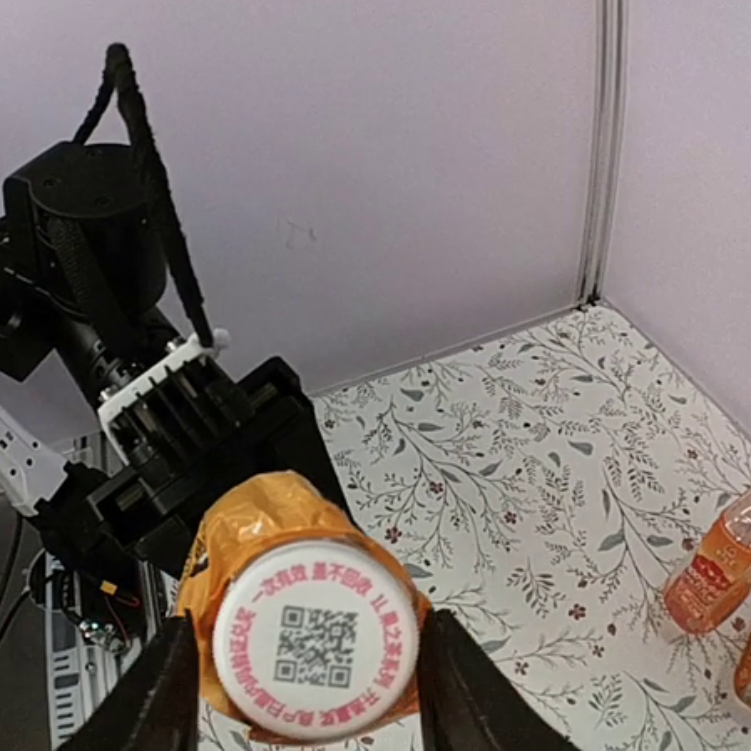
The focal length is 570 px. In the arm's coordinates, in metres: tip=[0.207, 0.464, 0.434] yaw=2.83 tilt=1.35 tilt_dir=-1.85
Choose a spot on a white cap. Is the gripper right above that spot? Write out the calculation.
White cap: pixel (315, 634)
Where the gripper would land: (307, 638)
Error right in the image ~ 0.004 m
Error up in the image ~ -0.006 m
Image right, in the arm's axes = (cos(yaw), sin(yaw)) = (cos(2.83), sin(2.83)) = (-0.952, 0.307)
Image up, in the arm's axes = (-sin(yaw), cos(yaw)) = (-0.307, -0.952)
Move = error right * image right + error up * image up = 0.004 * (-0.952, 0.307) + (-0.006) * (-0.307, -0.952) = (-0.002, 0.007) m
New position = tip + move = (0.207, 0.464) + (-0.002, 0.007) = (0.205, 0.471) m
Distance to move = sqrt((-0.002)**2 + 0.007**2) = 0.007 m
Lined up (within 0.02 m)? 0.007 < 0.02, so yes
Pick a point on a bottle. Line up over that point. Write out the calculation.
Bottle: pixel (705, 592)
Where the gripper would land: (307, 638)
Error right in the image ~ 0.278 m
Error up in the image ~ 0.113 m
Image right, in the arm's axes = (cos(yaw), sin(yaw)) = (cos(2.83), sin(2.83)) = (-0.952, 0.307)
Image up, in the arm's axes = (-sin(yaw), cos(yaw)) = (-0.307, -0.952)
Move = error right * image right + error up * image up = 0.278 * (-0.952, 0.307) + 0.113 * (-0.307, -0.952) = (-0.299, -0.022) m
New position = tip + move = (0.207, 0.464) + (-0.299, -0.022) = (-0.092, 0.442) m
Distance to move = sqrt((-0.299)**2 + (-0.022)**2) = 0.300 m
Already lined up (within 0.02 m)? 0.300 >= 0.02, so no
